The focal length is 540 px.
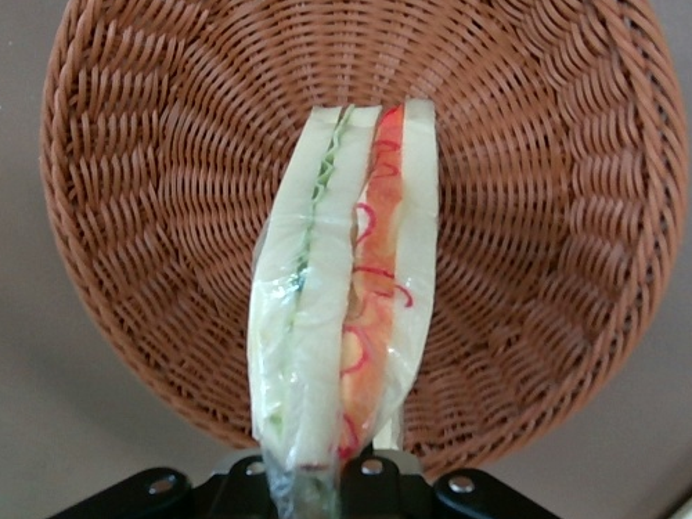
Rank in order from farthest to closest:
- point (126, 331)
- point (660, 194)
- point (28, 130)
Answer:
1. point (28, 130)
2. point (126, 331)
3. point (660, 194)

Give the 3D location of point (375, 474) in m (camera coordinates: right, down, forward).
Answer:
(0.007, 0.046, 0.115)

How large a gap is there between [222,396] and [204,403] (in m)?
0.010

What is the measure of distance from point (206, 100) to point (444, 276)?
15.5cm

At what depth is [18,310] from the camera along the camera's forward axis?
36.7 cm

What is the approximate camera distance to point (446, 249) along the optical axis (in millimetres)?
278

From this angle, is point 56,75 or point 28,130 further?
point 28,130

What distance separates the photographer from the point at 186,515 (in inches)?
4.32

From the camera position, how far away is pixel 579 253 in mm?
252

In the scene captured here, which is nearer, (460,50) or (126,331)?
(460,50)

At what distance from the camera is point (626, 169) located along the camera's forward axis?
21.9 centimetres

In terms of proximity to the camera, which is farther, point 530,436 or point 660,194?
point 530,436

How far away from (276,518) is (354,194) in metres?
0.093

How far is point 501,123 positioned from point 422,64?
47 mm

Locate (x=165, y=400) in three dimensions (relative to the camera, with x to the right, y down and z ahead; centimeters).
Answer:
(-9.7, 7.6, 29.4)

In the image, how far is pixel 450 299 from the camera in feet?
0.937

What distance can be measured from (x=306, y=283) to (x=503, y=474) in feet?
0.801

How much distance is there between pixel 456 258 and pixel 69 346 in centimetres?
26.4

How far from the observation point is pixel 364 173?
0.562 feet

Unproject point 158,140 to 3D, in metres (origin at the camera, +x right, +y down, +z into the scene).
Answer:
(-0.102, -0.065, 0.297)

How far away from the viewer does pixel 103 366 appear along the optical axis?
366 millimetres

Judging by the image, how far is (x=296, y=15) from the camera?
0.849ft

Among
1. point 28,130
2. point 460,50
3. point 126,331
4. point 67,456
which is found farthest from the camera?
point 67,456
